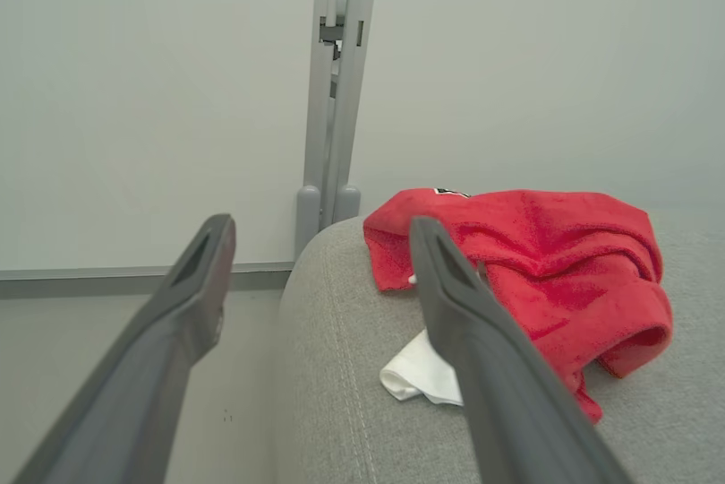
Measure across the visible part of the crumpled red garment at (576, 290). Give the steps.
True size ≈ 17.2 cm
Opposite edges: (411, 189), (667, 346)
Size in the image = √((667 - 411)² + (346 - 189)²) = 300 px
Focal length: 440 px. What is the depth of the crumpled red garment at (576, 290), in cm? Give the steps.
Depth = focal length × true size / size in the image = 440 × 17.2 / 300 = 25.2 cm
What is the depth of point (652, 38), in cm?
65.3
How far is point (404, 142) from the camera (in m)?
0.691
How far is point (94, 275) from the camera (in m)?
0.734
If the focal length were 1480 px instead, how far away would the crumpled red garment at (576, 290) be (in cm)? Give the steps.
Depth = focal length × true size / size in the image = 1480 × 17.2 / 300 = 84.9 cm
